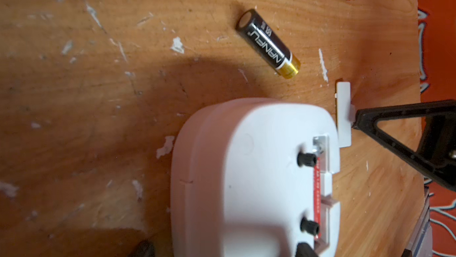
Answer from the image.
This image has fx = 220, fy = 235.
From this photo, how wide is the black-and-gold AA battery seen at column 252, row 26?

1.3 centimetres

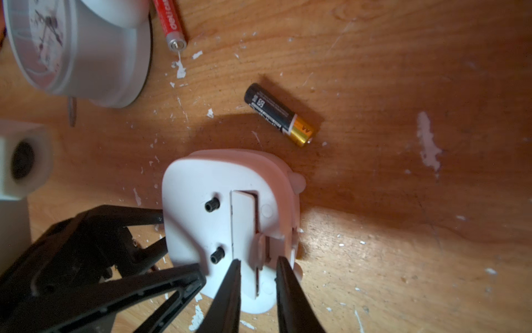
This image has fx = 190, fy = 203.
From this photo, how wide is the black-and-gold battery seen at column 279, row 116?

1.3 centimetres

